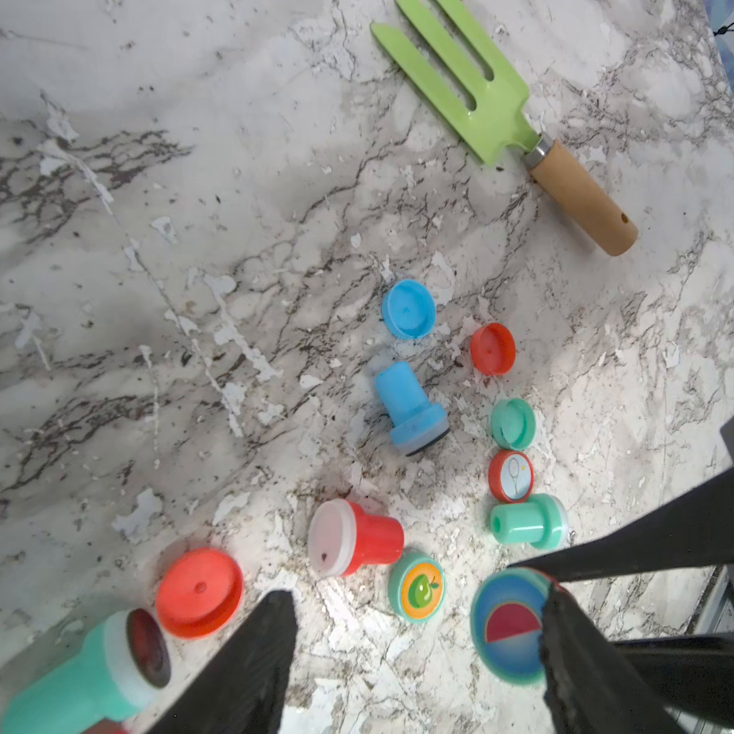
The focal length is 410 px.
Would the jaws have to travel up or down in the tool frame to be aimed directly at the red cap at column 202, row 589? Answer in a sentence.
It's down in the gripper's frame.
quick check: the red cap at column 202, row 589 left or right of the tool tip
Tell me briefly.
Looks like left.
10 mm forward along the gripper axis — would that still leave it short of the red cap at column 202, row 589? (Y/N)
Y
